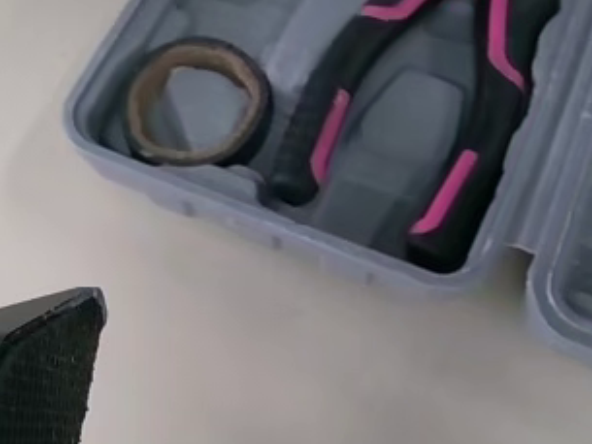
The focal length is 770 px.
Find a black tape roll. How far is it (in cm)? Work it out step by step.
Position in the image: (202, 53)
Edge pixels: (127, 101), (270, 101)
Size in pixels = 270 - 127 = 143 px
True size ~ 3.9 cm
Depth = focal length * true size / size in pixels = 770 * 3.9 / 143 = 21.0 cm
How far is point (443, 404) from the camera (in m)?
0.187
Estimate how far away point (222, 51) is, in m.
0.217
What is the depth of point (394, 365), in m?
0.191
